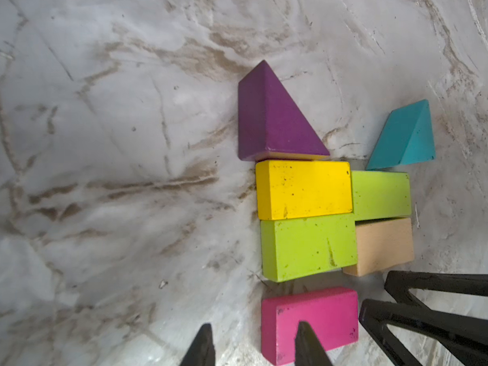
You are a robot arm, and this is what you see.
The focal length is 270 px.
<question>Could you tell me how far to the left or right the lime green block at column 308, row 246 is from the fingers? Answer in a sentence.</question>
<answer>The side-to-side move that centers the gripper on the lime green block at column 308, row 246 is 1.2 inches right.</answer>
<question>Please report the left/right offset of the yellow block at column 300, row 188 from the gripper. Answer in a sentence.</question>
<answer>The side-to-side move that centers the gripper on the yellow block at column 300, row 188 is 1.0 inches right.</answer>
<question>Up or down from the gripper's aim in the wrist cam: how far to the yellow block at column 300, row 188? Answer in a sentence.</question>
<answer>The up/down offset of the yellow block at column 300, row 188 from the tool axis, in the end effector's frame, is 0.7 inches up.</answer>
<question>Tell me whether the jaws would still fall short of the magenta block at column 327, row 308 once pushed 1 inch along their axis. Answer yes or no.</question>
<answer>Yes</answer>
<question>Would a 1 inch advance of the TCP along its approach vector fall short of the lime green block at column 308, row 246? Answer yes or no.</question>
<answer>Yes</answer>
